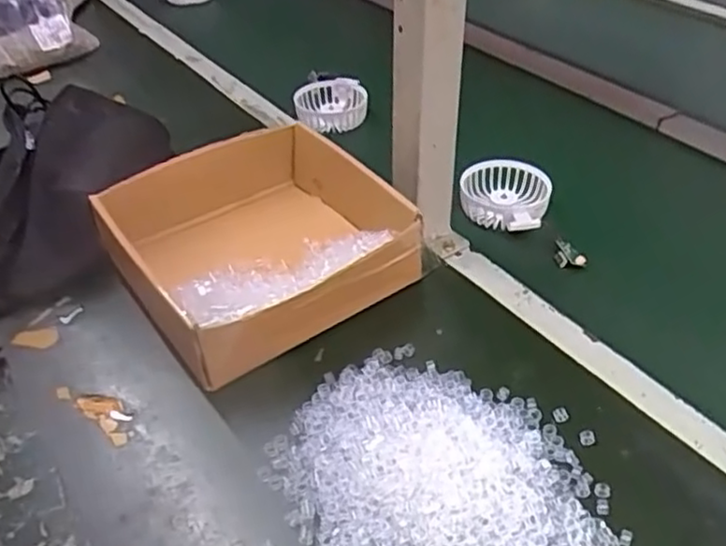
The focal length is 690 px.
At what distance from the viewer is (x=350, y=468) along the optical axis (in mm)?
424

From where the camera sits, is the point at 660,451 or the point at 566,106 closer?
the point at 660,451

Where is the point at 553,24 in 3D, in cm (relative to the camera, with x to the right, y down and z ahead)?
(37.8, -48.9, 135.9)

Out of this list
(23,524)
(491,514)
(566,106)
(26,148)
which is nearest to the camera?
(491,514)

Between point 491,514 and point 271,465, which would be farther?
point 271,465

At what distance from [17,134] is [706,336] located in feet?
2.43

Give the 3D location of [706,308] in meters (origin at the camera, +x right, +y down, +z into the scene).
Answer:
(0.385, 0.040, 0.757)

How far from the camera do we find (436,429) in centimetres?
42.9

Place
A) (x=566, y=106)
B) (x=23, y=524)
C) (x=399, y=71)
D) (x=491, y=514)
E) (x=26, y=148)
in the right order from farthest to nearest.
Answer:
(x=566, y=106) > (x=26, y=148) > (x=399, y=71) > (x=23, y=524) > (x=491, y=514)

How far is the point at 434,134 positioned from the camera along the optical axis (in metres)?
0.58

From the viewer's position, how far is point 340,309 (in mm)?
530

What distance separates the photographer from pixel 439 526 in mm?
383

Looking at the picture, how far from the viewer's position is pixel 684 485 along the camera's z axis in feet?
1.38

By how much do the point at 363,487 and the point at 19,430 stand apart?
9.90 inches

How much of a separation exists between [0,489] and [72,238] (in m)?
0.24

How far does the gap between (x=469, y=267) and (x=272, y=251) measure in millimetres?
198

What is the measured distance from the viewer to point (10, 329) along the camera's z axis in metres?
0.56

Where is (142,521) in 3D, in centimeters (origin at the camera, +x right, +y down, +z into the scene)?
(-13.6, 15.4, 42.9)

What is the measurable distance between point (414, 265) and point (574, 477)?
209 mm

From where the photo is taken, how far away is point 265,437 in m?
0.47

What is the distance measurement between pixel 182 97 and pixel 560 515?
675 mm

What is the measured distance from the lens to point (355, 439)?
44.1cm

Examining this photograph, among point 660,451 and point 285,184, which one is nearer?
point 660,451
